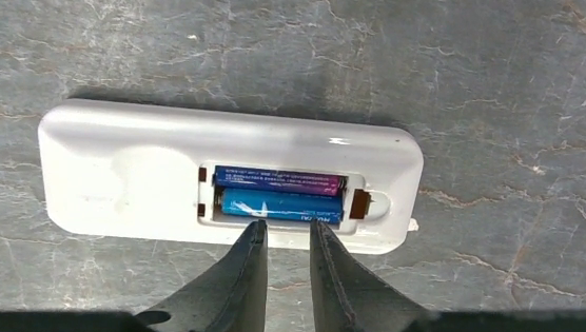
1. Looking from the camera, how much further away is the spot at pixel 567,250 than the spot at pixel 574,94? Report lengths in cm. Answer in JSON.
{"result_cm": 2.8}
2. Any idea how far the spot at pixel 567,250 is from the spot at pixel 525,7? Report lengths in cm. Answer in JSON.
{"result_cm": 10.9}
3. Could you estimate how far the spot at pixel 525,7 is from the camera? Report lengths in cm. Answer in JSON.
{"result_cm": 15.7}
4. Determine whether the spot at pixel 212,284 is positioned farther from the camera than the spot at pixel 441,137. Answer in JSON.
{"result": false}
